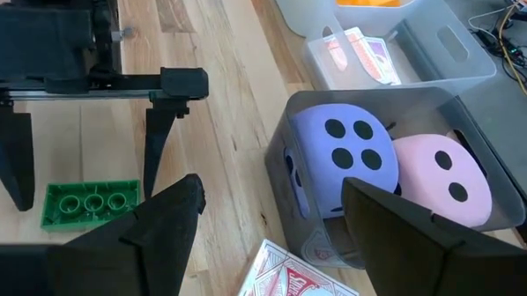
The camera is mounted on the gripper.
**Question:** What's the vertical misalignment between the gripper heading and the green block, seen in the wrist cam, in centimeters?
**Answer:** down by 6 centimeters

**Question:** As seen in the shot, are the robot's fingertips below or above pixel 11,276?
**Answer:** above

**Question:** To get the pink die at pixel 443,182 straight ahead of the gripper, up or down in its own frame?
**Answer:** down

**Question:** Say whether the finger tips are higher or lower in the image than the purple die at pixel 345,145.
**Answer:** lower

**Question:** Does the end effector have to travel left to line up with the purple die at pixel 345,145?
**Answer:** no

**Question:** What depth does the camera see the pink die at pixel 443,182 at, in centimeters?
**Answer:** roughly 23 centimeters

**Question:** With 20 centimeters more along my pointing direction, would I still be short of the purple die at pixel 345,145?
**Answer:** no

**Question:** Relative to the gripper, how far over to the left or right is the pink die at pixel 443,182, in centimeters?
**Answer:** right by 15 centimeters

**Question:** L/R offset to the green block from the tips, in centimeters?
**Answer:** left by 13 centimeters

